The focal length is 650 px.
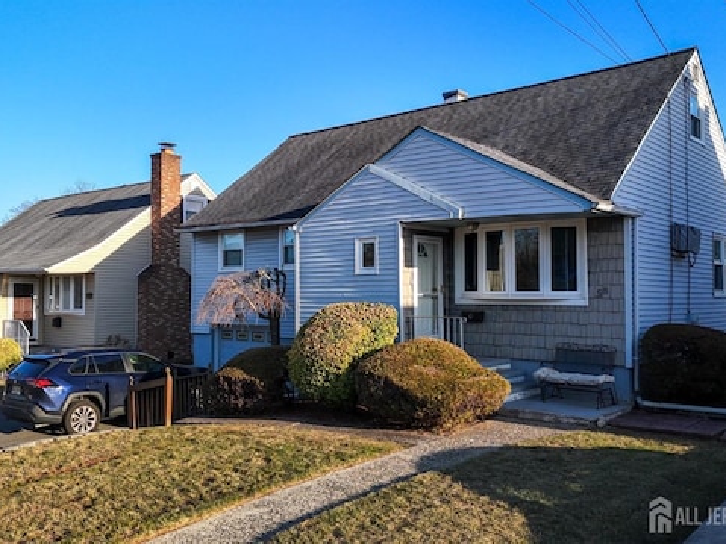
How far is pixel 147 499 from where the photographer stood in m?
6.49

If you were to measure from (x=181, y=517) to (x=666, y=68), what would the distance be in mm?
13551

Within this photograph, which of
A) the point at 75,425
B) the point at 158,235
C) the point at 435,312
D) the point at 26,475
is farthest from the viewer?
the point at 158,235

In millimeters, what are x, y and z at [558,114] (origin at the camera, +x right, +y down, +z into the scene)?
(4401, -3561, 14925)

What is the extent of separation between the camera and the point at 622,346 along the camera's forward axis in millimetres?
11661

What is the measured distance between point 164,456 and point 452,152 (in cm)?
768

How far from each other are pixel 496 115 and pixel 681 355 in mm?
7655

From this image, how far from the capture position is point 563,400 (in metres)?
11.7

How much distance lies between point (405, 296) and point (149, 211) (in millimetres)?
14917

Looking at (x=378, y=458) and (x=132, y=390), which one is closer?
(x=378, y=458)

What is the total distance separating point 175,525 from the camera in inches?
224

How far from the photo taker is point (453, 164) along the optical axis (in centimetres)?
1253

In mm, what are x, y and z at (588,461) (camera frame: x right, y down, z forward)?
(2628, 2212, 7735)

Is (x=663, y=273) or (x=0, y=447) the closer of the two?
(x=0, y=447)

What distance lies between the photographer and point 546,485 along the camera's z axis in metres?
6.72

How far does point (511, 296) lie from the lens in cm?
1278

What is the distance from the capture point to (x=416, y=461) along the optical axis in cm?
787

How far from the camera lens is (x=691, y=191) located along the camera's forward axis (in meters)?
15.0

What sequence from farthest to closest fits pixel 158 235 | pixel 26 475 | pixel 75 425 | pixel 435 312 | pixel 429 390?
pixel 158 235 > pixel 435 312 > pixel 75 425 > pixel 429 390 > pixel 26 475

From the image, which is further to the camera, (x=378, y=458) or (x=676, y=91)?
(x=676, y=91)

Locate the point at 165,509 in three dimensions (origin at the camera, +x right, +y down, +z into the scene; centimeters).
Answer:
(-190, 229, 614)

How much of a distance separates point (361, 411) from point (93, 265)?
15.0m

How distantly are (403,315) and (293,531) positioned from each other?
7557 mm
